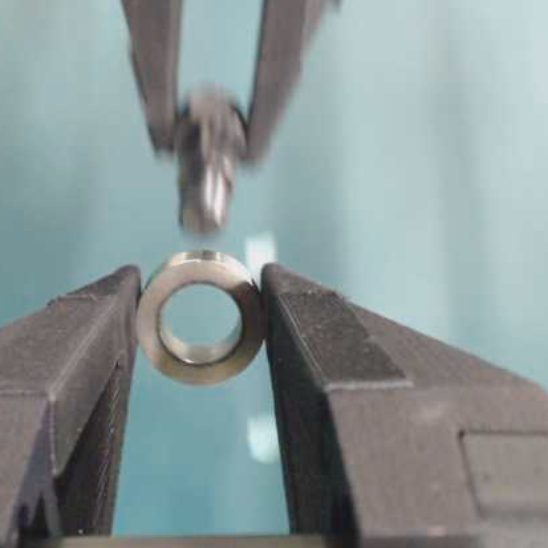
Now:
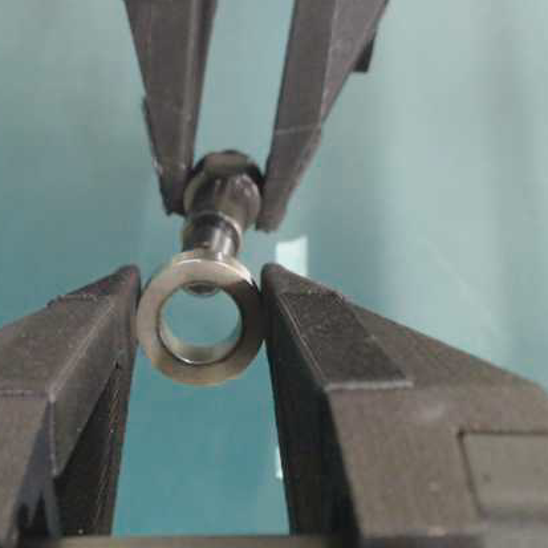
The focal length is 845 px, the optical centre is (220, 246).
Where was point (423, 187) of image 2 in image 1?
[375, 183]
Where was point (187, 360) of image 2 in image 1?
moved
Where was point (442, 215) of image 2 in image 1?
[392, 207]
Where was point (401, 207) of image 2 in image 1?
[356, 201]
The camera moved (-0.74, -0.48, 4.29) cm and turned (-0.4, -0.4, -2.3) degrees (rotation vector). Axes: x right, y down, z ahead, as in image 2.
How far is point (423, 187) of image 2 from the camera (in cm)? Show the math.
Match in image 1: (375, 183)
Lens distortion: small
Without the rotation = (375, 183) rotated by (0.4, 0.4, 2.3) degrees = (384, 183)
Shift in x = 384 - 423 = -39 px
Pixels from centre = 384 - 220 = 164 px
Depth = (focal length · move right - pixels from centre · move ahead) / shift = (845 · (-0.74) - 164 · 4.29) / (-39) = (-625.3 - 703.56) / (-39) = -1328.86 / (-39) = 34.1 cm
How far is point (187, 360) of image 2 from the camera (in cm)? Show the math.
Match in image 1: it moved, so can't triangulate
Depth by eye ≈ 16.2 cm
